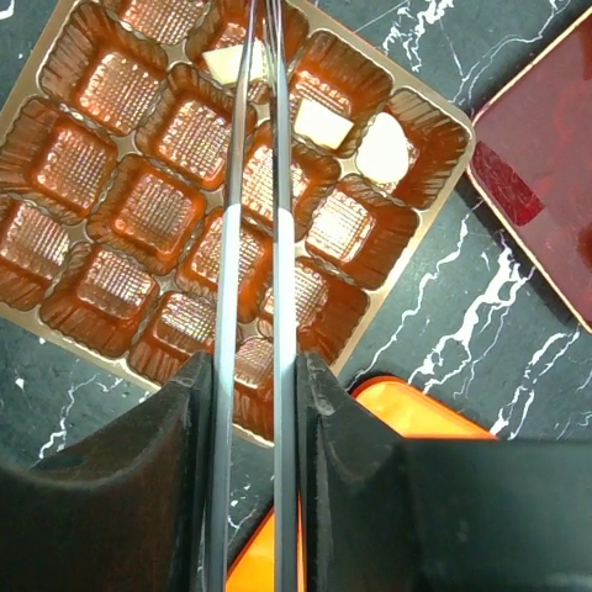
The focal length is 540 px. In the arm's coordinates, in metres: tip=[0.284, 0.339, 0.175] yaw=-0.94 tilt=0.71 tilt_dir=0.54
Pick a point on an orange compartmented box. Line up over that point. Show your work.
Orange compartmented box: at (77, 247)
Going straight down, the gripper lands at: (246, 295)
Offset right in the picture ≈ -0.076 m
Offset up in the picture ≈ 0.027 m
Picture right, in the arm's axes = (cos(yaw), sin(yaw)) = (cos(-0.94), sin(-0.94)) = (0.590, -0.808)
Picture up, in the arm's axes = (-sin(yaw), cos(yaw)) = (0.808, 0.590)
Move = offset right × picture right + offset up × picture up = -0.076 × (0.590, -0.808) + 0.027 × (0.808, 0.590) = (-0.023, 0.077) m
New position = tip + move = (0.284, 0.339) + (-0.023, 0.077) = (0.261, 0.416) m
Length of the move = √((-0.023)² + 0.077²) = 0.080 m
Lined up before the move (within 0.02 m)? 0.080 ≥ 0.02, so no
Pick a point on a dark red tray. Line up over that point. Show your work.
Dark red tray: at (575, 169)
Going straight down, the gripper lands at: (246, 295)
Offset right in the picture ≈ 0.192 m
Offset up in the picture ≈ 0.066 m
Picture right, in the arm's axes = (cos(yaw), sin(yaw)) = (cos(-0.94), sin(-0.94)) = (0.590, -0.808)
Picture up, in the arm's axes = (-sin(yaw), cos(yaw)) = (0.808, 0.590)
Move = offset right × picture right + offset up × picture up = 0.192 × (0.590, -0.808) + 0.066 × (0.808, 0.590) = (0.167, -0.116) m
New position = tip + move = (0.284, 0.339) + (0.167, -0.116) = (0.451, 0.223) m
Length of the move = √(0.167² + (-0.116)²) = 0.203 m
Lined up before the move (within 0.02 m)? 0.203 ≥ 0.02, so no
